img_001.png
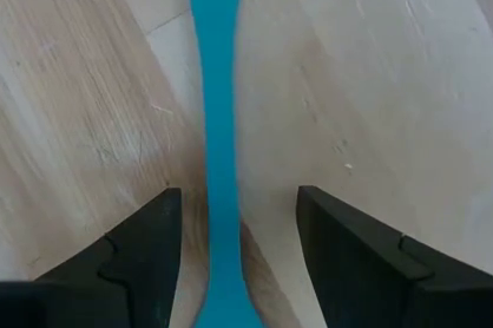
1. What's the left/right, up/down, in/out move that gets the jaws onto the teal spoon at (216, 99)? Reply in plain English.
Looks like 0.8 centimetres to the left, 2.8 centimetres up and 1.2 centimetres forward.
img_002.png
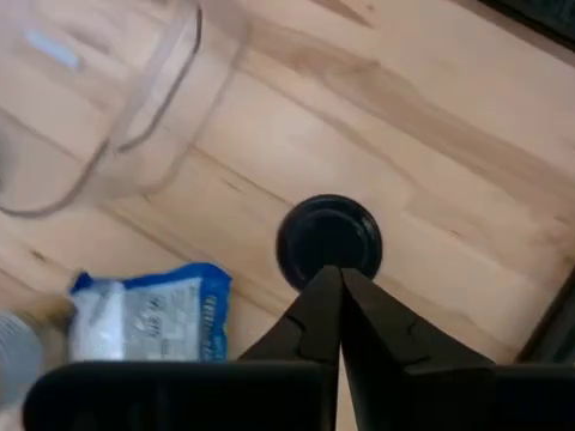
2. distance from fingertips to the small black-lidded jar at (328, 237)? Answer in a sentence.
That's about 5.1 centimetres.
